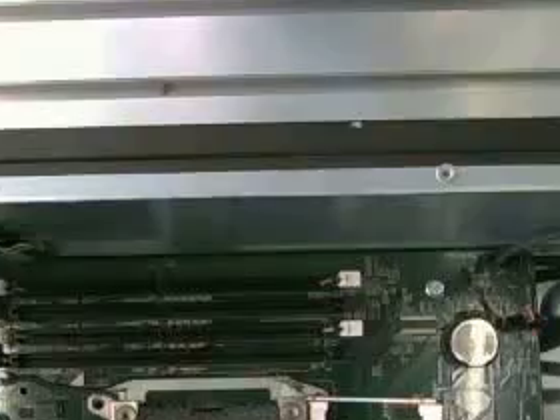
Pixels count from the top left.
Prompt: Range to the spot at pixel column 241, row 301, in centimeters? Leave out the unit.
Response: 34.0

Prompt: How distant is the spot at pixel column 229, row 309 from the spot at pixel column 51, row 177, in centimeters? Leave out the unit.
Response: 15.7

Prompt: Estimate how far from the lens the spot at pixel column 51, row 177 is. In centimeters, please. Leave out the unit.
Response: 19.5

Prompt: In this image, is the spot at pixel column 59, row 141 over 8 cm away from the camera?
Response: yes

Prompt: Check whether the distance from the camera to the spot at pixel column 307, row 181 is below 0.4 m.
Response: yes

